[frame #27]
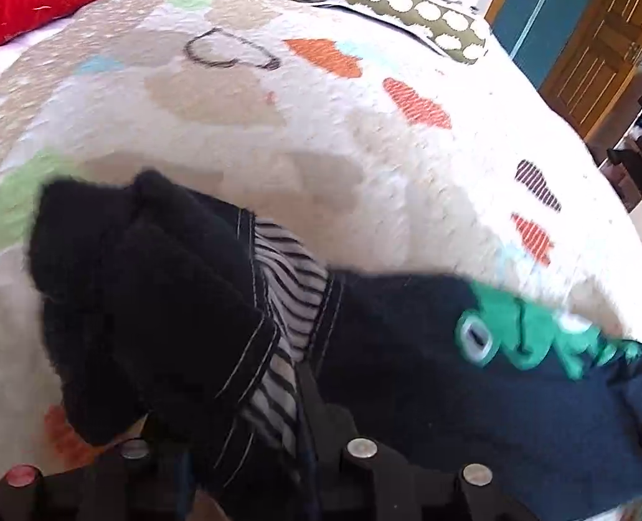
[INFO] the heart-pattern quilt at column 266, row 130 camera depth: 28.0 cm
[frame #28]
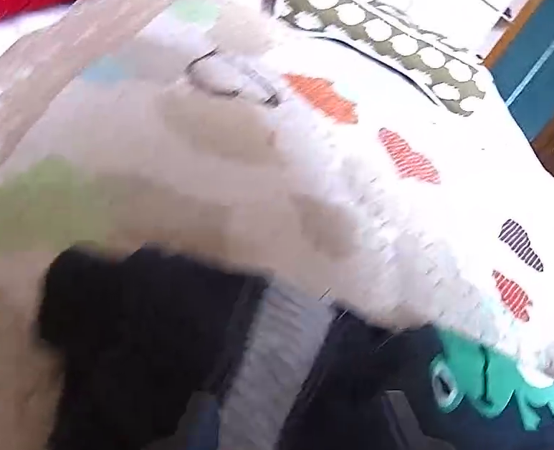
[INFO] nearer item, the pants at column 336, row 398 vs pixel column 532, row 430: The pants at column 336, row 398
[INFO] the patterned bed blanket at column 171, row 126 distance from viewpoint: 34.0 cm
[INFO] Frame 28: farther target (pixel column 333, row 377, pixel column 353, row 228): Pixel column 353, row 228
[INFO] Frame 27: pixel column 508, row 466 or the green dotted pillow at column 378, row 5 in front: Pixel column 508, row 466
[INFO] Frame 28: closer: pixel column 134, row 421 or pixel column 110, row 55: Pixel column 134, row 421
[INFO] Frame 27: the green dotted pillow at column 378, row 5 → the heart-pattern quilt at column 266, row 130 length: 45.1 cm
